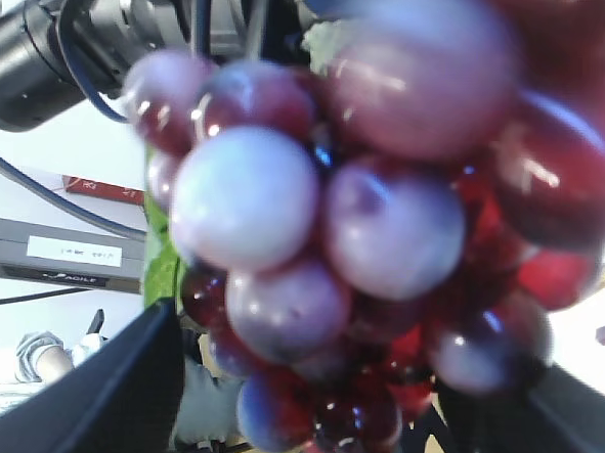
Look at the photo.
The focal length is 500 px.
Please report the distance between the lens and point <51, 402>. (in metres) Leave out the unit. -> 0.078
Estimate how far point <8, 431> lies from point <448, 305> in the physical scene. (in metres) Leave out the unit. -> 0.067
Need depth of point <464, 426> from the camera. (in metres) Leave out the unit. -> 0.103
Distance of point <8, 431> from the lens? (in metres) Leave out the unit. -> 0.070
Between point <514, 350> and point <549, 437>, how far is it? (in metres) Leave out the unit. -> 0.015
point <549, 437> vs point <585, 372>, which is further away -> point <585, 372>
